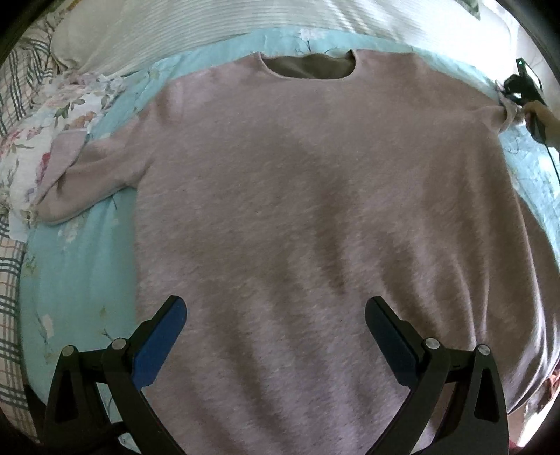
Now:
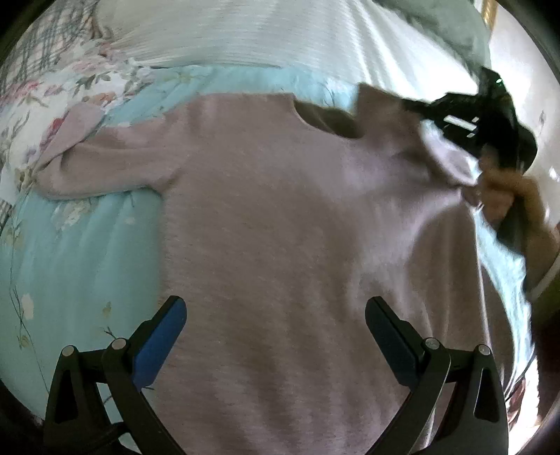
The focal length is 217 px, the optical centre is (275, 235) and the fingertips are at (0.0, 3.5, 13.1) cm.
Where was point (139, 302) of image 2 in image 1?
[126, 299]
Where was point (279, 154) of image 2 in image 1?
[250, 113]
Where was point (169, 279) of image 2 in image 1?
[142, 270]
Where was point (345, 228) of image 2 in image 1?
[334, 174]
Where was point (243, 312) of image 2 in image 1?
[217, 294]
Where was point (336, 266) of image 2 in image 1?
[326, 221]
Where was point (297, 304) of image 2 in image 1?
[280, 277]
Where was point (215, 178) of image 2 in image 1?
[183, 156]
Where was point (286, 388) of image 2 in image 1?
[272, 383]
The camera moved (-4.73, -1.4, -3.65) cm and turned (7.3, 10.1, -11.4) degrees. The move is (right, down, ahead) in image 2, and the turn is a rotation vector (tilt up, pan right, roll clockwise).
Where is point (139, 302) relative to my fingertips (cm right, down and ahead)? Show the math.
Match in image 1: (126, 299)
Lens distortion: too large to triangulate
Depth ≈ 15.6 cm
Right of the camera ≈ -12.0 cm
Down from the camera ≈ 5.9 cm
From the fingertips = (right, down, depth) − fingertips = (-12.0, 5.9, 15.6) − (0.0, 3.5, 13.1) = (-12.0, 2.4, 2.5) cm
If I closed now, would that point be between the fingertips? no
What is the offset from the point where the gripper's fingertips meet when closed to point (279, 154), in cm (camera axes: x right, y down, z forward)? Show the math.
Match in image 1: (250, 113)
Lens distortion: significant, but it mostly cancels in the depth
With the camera's turn undone = (250, 113) rotated by (-7.3, -10.1, 11.4) degrees = (235, 138)
Parallax in x = 235 − 279 = -44 px
Pixels from centre = 235 − 275 = -40 px
Depth = (focal length × move right − pixels from centre × move ahead) ÷ parallax = (217 × (-4.73) − (-40) × (-3.65)) ÷ (-44) = (-1026.41 − 146) ÷ (-44) = -1172.41 ÷ (-44) = 26.6 cm
Right of the camera ≈ 0.4 cm
Down from the camera ≈ -10.4 cm
From the fingertips = (right, down, depth) − fingertips = (0.4, -10.4, 26.6) − (0.0, 3.5, 13.1) = (0.4, -13.9, 13.5) cm
If I closed now, would that point be between the fingertips? no
